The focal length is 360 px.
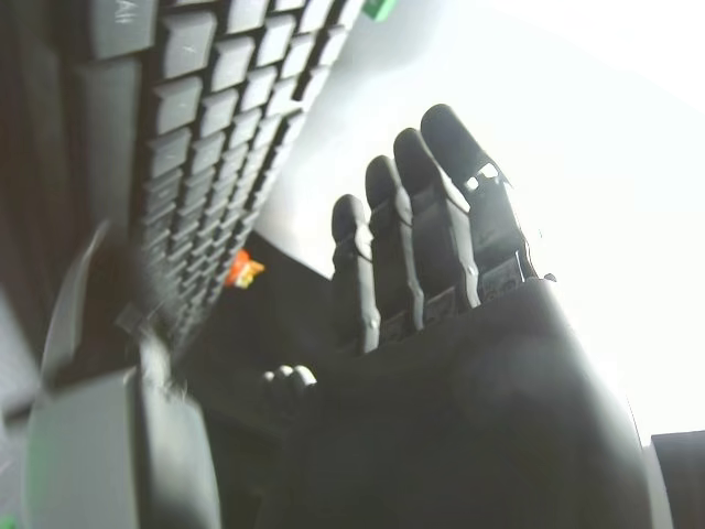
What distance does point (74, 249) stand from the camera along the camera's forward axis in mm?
120
